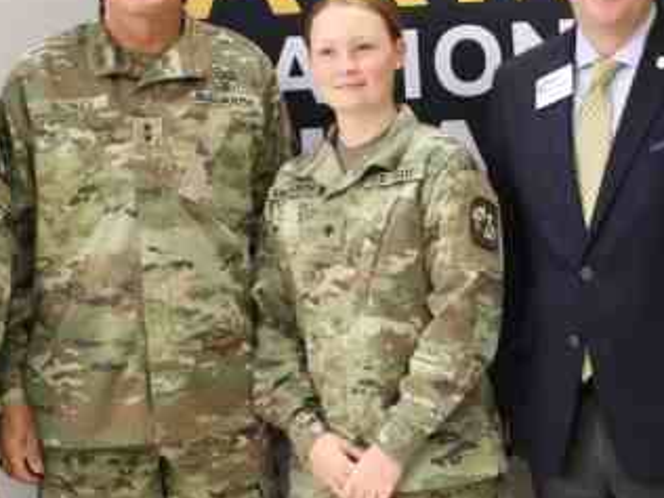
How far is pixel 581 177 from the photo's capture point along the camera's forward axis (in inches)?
73.6

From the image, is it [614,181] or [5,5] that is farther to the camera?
[5,5]

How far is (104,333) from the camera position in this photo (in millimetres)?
2067

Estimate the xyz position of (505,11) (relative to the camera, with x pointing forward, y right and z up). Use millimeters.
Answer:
(2267, 348, 476)

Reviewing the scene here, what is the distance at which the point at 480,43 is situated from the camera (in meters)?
2.28

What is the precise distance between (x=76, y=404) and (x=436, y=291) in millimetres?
678

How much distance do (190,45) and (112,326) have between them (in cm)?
52

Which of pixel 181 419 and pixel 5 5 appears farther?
pixel 5 5

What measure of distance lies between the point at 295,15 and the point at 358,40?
0.49 m

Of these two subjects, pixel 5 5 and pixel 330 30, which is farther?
pixel 5 5

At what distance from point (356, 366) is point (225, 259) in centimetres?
34

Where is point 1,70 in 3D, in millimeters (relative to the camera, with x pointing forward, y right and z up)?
(2506, -707, 385)

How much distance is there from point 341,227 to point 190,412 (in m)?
0.43

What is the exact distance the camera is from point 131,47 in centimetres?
211

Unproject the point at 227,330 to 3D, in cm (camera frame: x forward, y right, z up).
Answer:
(207, -18, -14)

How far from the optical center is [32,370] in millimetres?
2110

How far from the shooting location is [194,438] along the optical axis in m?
2.06

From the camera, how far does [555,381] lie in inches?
73.6

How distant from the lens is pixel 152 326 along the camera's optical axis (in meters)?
2.06

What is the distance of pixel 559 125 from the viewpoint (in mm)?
1880

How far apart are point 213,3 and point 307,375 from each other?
2.76ft
